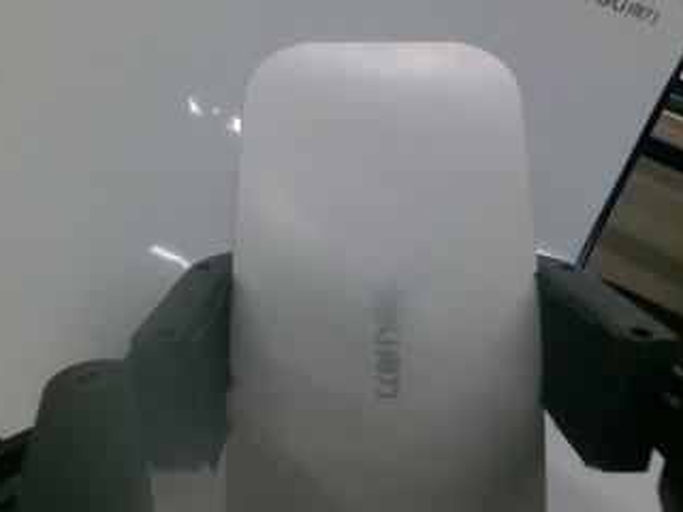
The board seen at (45, 161) closer than the eraser seen at (380, 280)? Answer yes or no. no
how far is the board seen at (45, 161) from the eraser seen at (380, 280) in real life That's roughly 0.191 m.
Of pixel (107, 107) and pixel (269, 246), which is a longer way from the camera? Looks like pixel (107, 107).
Please tell me the depth of pixel (141, 312) as seen from the camera. I'd estimate 0.190 m.
